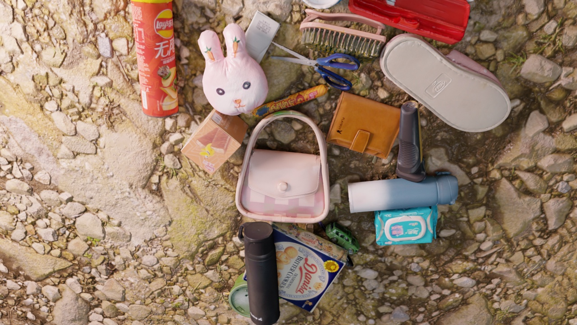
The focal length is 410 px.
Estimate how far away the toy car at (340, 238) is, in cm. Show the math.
Opposite edges: (326, 226), (359, 248)
Actual size parallel to the image plane ≈ 9.1 cm
Apparent size = √((359 - 326)² + (248 - 226)²) = 40 px
Distance = focal length × actual size / apparent size = 410 × 9.1 / 40 = 93.3 cm
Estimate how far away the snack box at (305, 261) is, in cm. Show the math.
Opposite edges: (271, 225), (346, 262)
Actual size parallel to the image plane ≈ 18.6 cm
Apparent size = √((346 - 271)² + (262 - 225)²) = 84 px
Distance = focal length × actual size / apparent size = 410 × 18.6 / 84 = 90.8 cm
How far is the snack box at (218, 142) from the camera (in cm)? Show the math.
Opposite edges: (237, 115), (197, 164)
Actual size parallel to the image plane ≈ 12.4 cm
Apparent size = √((237 - 197)² + (164 - 115)²) = 63 px
Distance = focal length × actual size / apparent size = 410 × 12.4 / 63 = 80.7 cm
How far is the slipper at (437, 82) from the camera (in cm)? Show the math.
Opposite edges: (391, 39), (502, 122)
Actual size parallel to the image plane ≈ 24.7 cm
Apparent size = √((502 - 391)² + (122 - 39)²) = 139 px
Distance = focal length × actual size / apparent size = 410 × 24.7 / 139 = 72.9 cm
